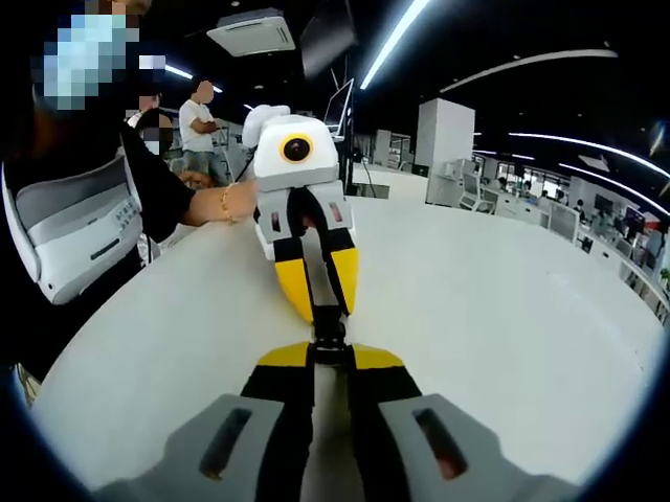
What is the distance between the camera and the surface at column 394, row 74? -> Around 125.2 inches.
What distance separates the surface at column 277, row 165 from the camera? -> Around 6.7 inches.
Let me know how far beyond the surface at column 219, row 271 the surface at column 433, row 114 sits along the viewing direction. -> Around 138.9 inches.
